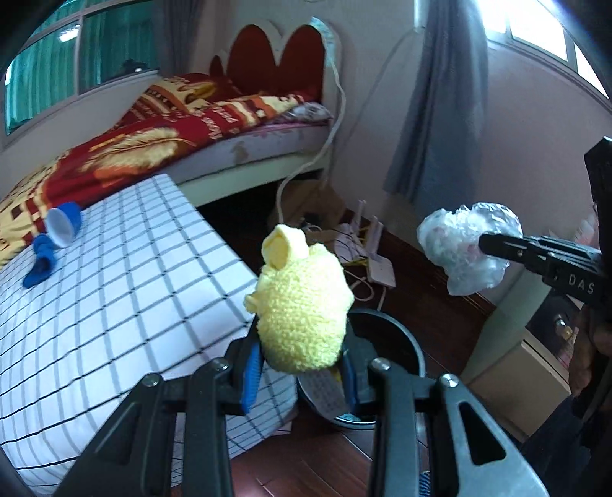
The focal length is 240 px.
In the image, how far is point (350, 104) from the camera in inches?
31.22

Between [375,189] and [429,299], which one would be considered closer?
[429,299]

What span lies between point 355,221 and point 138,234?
89.1cm

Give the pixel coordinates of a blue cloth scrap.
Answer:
(38,264)

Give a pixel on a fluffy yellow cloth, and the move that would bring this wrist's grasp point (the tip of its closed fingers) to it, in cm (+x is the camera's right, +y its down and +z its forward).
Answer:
[302,310], offset (0.2, -1.5, -4.0)

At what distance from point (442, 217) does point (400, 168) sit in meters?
0.550

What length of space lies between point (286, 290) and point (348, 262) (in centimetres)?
80.0

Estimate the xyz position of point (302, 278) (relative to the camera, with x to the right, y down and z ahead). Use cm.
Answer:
(0.1, 0.7, 9.8)

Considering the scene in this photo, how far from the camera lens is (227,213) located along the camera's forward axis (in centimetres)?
113.1

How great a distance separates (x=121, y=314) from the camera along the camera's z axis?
19.2 centimetres

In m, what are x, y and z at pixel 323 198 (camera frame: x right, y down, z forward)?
(0.110, -0.277, 1.017)

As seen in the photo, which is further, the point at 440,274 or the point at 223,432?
the point at 440,274

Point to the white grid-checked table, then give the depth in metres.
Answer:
[114, 291], 0.214 metres

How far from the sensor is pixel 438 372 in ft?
1.849

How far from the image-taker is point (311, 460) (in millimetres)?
397

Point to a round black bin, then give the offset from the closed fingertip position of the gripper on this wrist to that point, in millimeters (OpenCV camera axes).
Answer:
(394, 344), offset (201, 142, 309)

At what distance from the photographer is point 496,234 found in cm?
12.7

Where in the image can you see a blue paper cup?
[63,228]

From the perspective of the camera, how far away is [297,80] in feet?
2.752

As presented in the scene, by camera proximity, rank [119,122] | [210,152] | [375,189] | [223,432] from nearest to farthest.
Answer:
[223,432], [210,152], [375,189], [119,122]

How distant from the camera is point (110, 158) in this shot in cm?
42.2

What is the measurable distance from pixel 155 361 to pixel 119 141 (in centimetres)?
66.9
